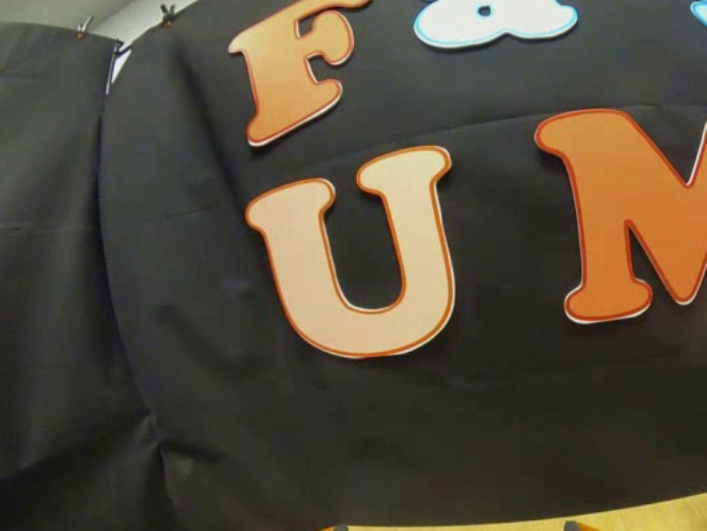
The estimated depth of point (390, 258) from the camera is 0.55 metres.
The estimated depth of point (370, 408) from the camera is 0.56 metres.
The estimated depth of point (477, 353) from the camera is 0.50 metres.
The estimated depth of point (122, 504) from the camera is 0.51 metres.
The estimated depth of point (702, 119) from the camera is 0.39 metres.
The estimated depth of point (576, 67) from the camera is 0.46 metres.
